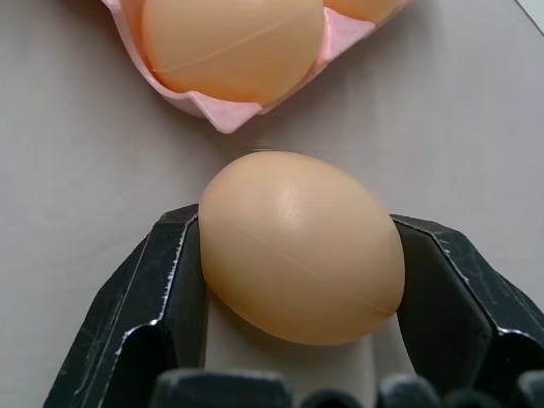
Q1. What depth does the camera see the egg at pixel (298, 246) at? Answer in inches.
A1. 2.9 inches.

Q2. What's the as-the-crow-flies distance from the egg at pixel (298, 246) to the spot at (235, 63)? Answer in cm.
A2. 3.8 centimetres.

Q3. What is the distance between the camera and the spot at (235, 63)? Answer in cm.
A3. 8.1 centimetres.

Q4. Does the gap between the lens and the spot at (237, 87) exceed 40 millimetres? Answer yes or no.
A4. Yes.

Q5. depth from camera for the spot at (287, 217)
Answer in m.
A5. 0.075 metres.

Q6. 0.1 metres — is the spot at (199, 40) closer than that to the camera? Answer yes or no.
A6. Yes.

